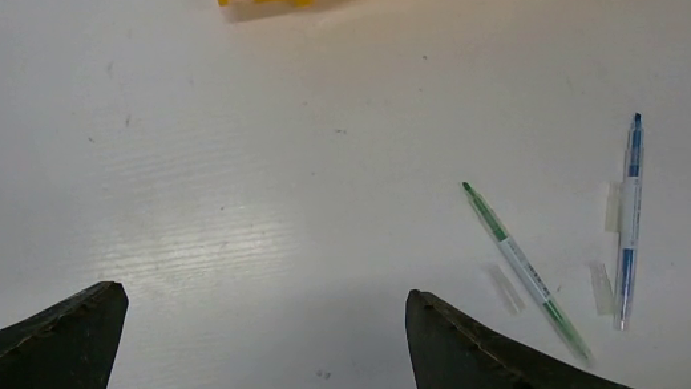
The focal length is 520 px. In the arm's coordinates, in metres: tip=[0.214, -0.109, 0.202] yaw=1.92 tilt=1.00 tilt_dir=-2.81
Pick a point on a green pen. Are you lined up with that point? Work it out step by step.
Green pen: at (509, 247)
Where the gripper would land if lowered vertically: (267, 299)
Error right in the picture ≈ 0.158 m
Error up in the picture ≈ 0.035 m
Picture right, in the arm's axes = (cos(yaw), sin(yaw)) = (cos(1.92), sin(1.92)) = (-0.342, 0.940)
Picture up, in the arm's axes = (-sin(yaw), cos(yaw)) = (-0.940, -0.342)
Move = error right * picture right + error up * picture up = 0.158 * (-0.342, 0.940) + 0.035 * (-0.940, -0.342) = (-0.087, 0.137) m
Target = tip + move = (0.214, -0.109) + (-0.087, 0.137) = (0.127, 0.028) m
Length of the move = sqrt((-0.087)^2 + 0.137^2) = 0.162 m
Lined up (within 0.02 m)? 0.162 >= 0.02, so no
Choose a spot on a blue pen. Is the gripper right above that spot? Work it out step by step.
Blue pen: at (633, 175)
Where the gripper would land if lowered vertically: (267, 299)
Error right in the picture ≈ 0.243 m
Error up in the picture ≈ 0.084 m
Picture right, in the arm's axes = (cos(yaw), sin(yaw)) = (cos(1.92), sin(1.92)) = (-0.342, 0.940)
Picture up, in the arm's axes = (-sin(yaw), cos(yaw)) = (-0.940, -0.342)
Move = error right * picture right + error up * picture up = 0.243 * (-0.342, 0.940) + 0.084 * (-0.940, -0.342) = (-0.162, 0.200) m
Target = tip + move = (0.214, -0.109) + (-0.162, 0.200) = (0.052, 0.091) m
Length of the move = sqrt((-0.162)^2 + 0.200^2) = 0.257 m
Lined up (within 0.02 m)? 0.257 >= 0.02, so no
